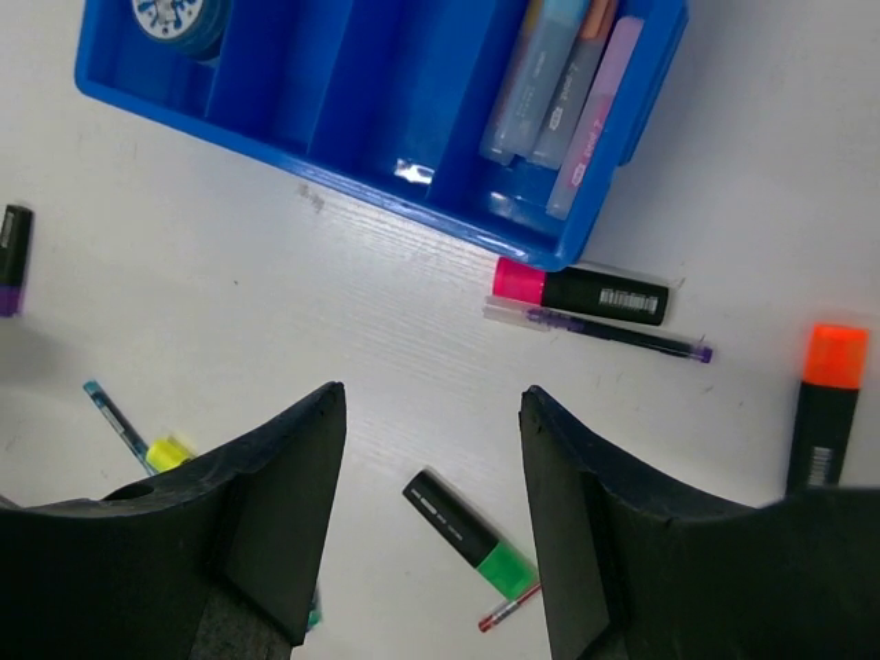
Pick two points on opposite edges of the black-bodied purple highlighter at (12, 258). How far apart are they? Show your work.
Physical span: about 10.6 cm
Endpoints: (4, 317), (19, 207)
Apparent span = sqrt((19 - 4)^2 + (317 - 207)^2) = 111 px
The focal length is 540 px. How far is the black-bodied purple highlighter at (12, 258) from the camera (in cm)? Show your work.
Depth = focal length * physical span / apparent span = 540 * 10.6 / 111 = 51.6 cm
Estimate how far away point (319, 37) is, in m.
0.38
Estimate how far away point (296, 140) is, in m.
0.39
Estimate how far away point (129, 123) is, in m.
0.45
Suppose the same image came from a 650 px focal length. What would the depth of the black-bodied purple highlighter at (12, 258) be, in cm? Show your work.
Depth = focal length * physical span / apparent span = 650 * 10.6 / 111 = 62.1 cm
